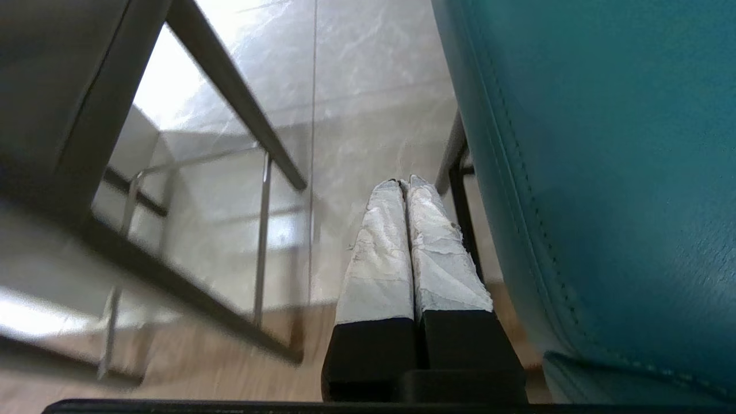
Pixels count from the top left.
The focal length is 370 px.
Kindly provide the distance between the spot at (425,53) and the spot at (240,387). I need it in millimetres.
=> 993 mm
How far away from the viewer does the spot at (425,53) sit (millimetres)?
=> 1110 mm
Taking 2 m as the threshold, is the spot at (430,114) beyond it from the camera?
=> No
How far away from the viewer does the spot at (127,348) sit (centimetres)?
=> 80.6 cm
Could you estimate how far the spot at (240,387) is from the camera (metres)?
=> 0.722 m
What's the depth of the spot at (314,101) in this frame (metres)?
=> 1.098 m
